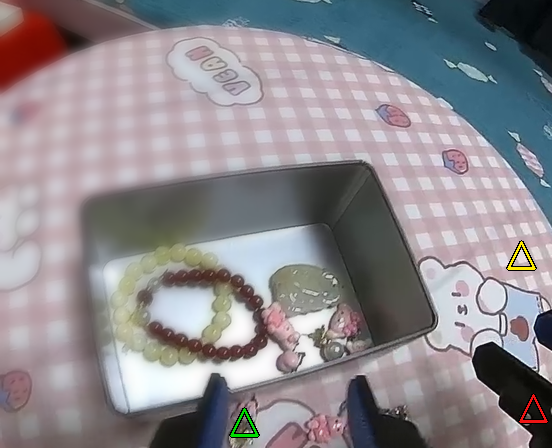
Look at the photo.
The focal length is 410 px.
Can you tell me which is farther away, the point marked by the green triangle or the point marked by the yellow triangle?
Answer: The point marked by the yellow triangle
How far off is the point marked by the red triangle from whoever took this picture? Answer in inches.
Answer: About 4.3 inches
